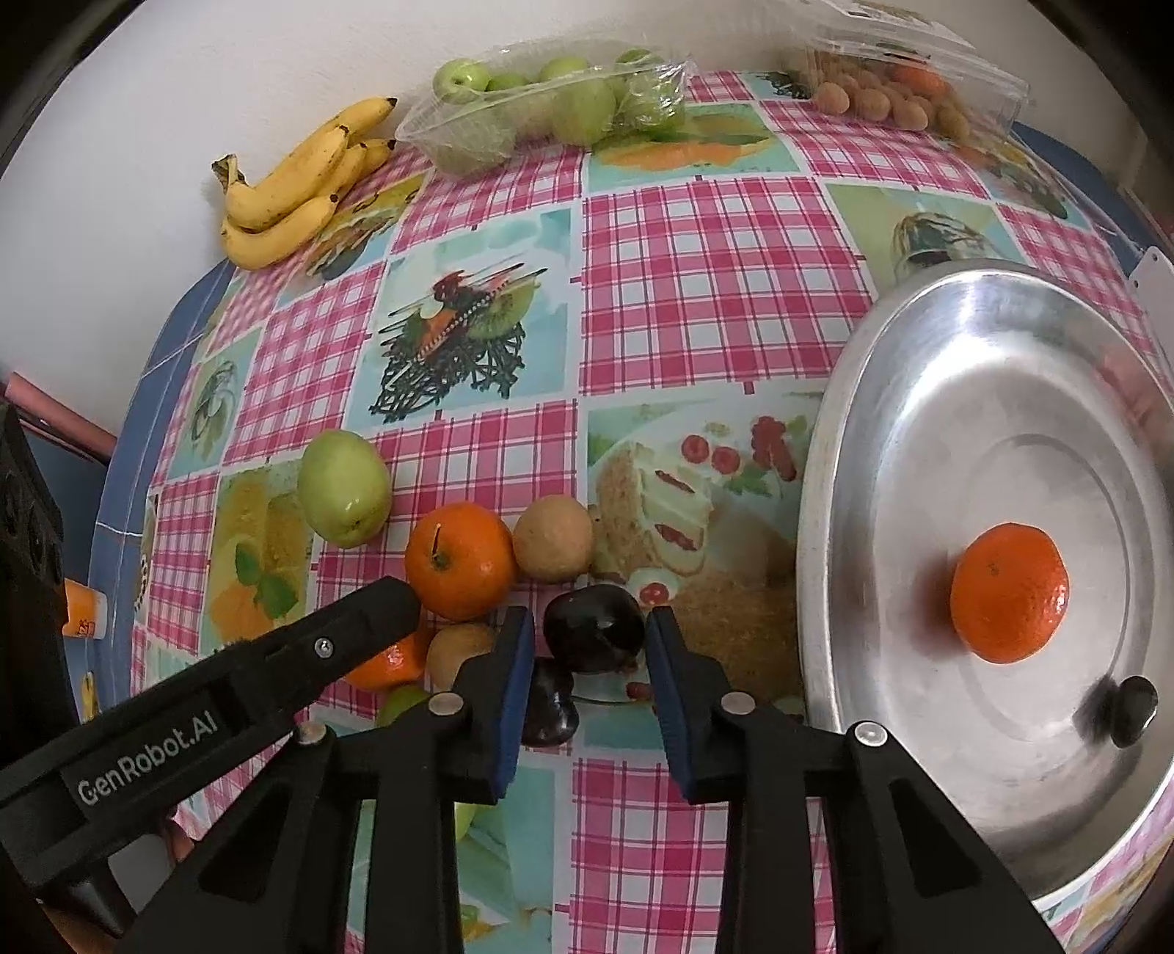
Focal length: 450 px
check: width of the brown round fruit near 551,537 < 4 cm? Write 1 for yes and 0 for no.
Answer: 1
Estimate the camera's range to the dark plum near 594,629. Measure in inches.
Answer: around 4.6 in
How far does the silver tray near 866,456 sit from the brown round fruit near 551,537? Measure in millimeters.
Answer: around 99 mm
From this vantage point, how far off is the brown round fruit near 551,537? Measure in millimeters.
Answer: around 130 mm
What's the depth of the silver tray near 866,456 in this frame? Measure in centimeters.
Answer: around 11.7 cm
